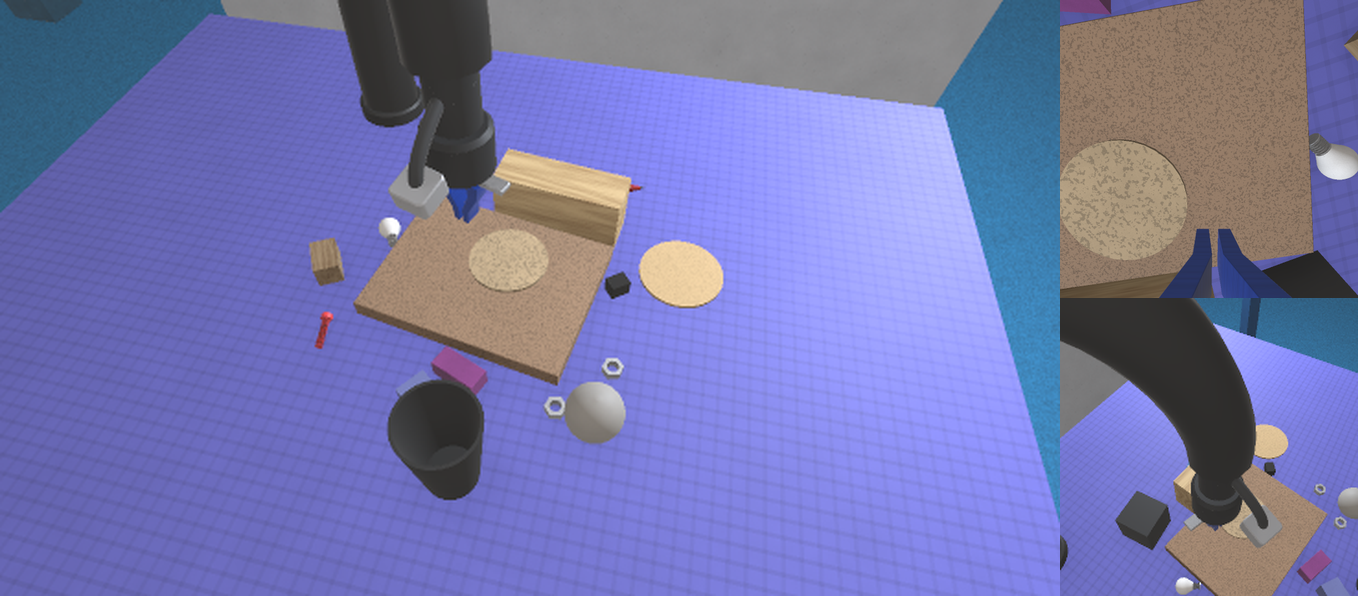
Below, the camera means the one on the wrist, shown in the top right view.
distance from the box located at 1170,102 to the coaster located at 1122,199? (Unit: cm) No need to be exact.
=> 7 cm
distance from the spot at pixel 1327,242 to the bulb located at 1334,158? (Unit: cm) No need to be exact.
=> 9 cm
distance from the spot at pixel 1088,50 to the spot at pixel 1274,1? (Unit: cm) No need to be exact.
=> 11 cm
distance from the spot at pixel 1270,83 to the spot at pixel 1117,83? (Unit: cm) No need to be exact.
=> 10 cm
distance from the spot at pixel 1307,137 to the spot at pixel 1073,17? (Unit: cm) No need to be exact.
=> 18 cm
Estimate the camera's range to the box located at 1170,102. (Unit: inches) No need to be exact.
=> 5 in
